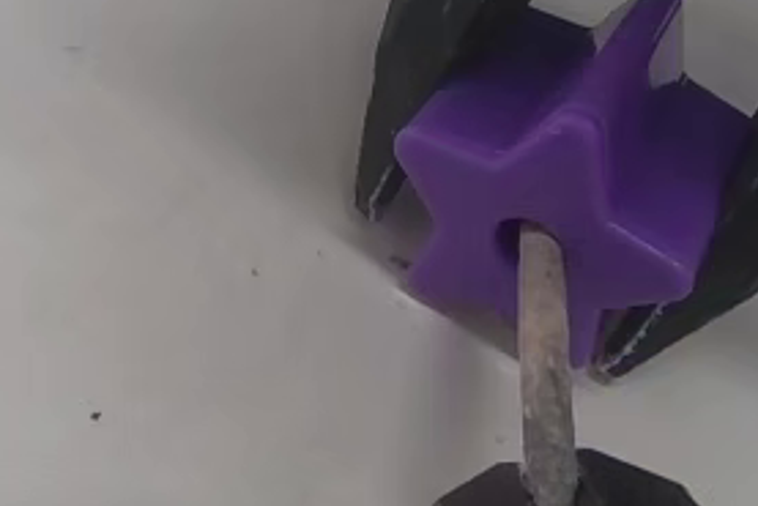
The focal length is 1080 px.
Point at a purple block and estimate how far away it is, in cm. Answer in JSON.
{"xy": [576, 129], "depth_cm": 10.0}
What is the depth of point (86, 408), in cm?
10.3
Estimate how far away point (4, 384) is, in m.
0.101
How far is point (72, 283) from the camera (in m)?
0.108
